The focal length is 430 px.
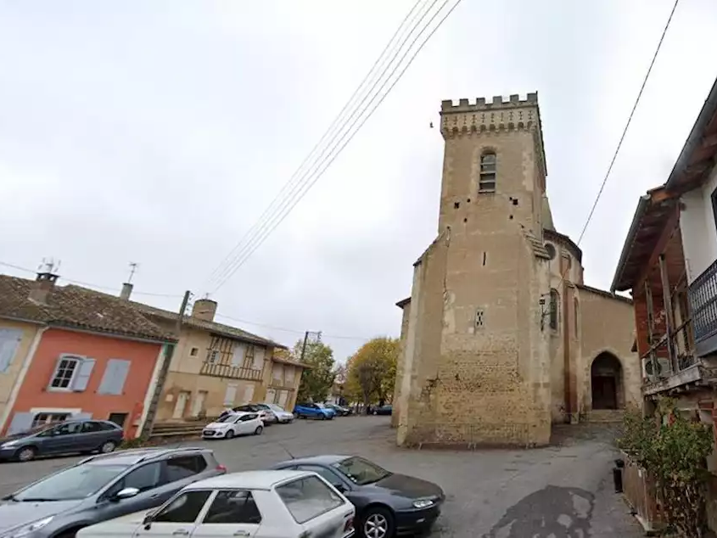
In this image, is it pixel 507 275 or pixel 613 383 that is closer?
pixel 507 275

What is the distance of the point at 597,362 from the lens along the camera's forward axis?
26461 mm

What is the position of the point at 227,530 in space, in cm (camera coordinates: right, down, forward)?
(-152, 315, 538)

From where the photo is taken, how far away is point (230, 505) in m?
5.62

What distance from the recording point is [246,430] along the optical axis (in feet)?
81.7

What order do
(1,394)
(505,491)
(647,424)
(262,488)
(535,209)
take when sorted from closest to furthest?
(262,488) → (647,424) → (505,491) → (1,394) → (535,209)

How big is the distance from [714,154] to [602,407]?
81.3 feet

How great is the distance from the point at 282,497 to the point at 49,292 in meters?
20.5

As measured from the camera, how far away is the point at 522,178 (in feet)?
73.6

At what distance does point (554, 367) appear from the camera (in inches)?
969

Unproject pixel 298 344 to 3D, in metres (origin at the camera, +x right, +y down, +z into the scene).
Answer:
(-7.11, 9.53, 54.99)

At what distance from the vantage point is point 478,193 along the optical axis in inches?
908

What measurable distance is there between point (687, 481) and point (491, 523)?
3.65 meters

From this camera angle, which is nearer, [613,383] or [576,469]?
[576,469]

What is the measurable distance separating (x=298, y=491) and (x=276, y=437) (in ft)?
63.8

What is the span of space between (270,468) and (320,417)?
97.6ft

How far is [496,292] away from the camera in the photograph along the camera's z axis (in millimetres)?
20414

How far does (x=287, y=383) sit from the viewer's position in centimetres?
3715

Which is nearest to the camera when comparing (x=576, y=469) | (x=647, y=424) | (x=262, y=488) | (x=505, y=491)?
(x=262, y=488)

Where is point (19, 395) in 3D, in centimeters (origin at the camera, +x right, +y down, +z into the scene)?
(-1274, 483, 1819)

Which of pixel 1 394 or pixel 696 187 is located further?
pixel 1 394

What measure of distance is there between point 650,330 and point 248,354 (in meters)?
27.3

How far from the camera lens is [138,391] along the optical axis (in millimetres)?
21660
